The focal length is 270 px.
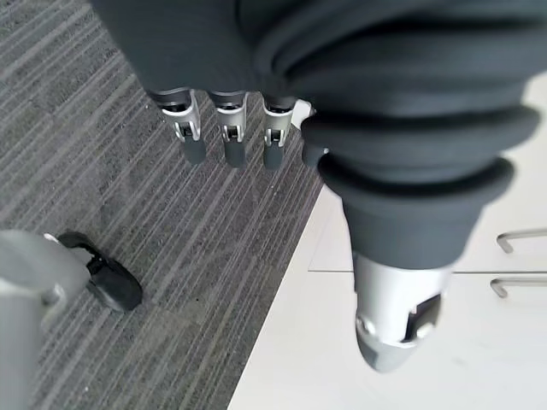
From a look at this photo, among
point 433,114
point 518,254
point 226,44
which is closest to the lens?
point 433,114

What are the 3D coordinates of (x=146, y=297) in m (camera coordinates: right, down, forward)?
(-0.270, 0.159, 0.546)

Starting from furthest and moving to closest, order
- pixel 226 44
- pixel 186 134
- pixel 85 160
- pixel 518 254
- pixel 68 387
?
1. pixel 85 160
2. pixel 68 387
3. pixel 518 254
4. pixel 186 134
5. pixel 226 44

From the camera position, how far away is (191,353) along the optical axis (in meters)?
0.570

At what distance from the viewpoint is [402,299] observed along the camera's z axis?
0.064 m

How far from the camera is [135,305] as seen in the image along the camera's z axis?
20.87 inches

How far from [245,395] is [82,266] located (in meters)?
0.440

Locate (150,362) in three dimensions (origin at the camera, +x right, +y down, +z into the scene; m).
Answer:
(-0.253, 0.285, 0.530)

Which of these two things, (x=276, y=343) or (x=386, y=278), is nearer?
(x=386, y=278)

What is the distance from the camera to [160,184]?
59.7cm

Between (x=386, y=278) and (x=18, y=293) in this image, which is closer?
(x=386, y=278)

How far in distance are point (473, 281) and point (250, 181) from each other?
52.9 centimetres

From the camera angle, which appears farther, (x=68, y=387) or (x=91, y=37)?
(x=91, y=37)

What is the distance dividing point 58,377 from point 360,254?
0.622 m

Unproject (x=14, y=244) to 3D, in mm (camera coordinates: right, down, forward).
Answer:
(-242, 22, 243)

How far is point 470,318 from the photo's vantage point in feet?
1.016

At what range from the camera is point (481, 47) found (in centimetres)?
3.6

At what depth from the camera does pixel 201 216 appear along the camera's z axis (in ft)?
2.067

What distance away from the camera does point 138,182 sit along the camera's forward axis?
0.576 metres

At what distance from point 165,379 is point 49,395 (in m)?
0.190

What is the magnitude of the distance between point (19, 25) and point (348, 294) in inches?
33.34

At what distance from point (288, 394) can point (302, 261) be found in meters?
0.299

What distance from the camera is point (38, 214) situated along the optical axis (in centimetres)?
48.6
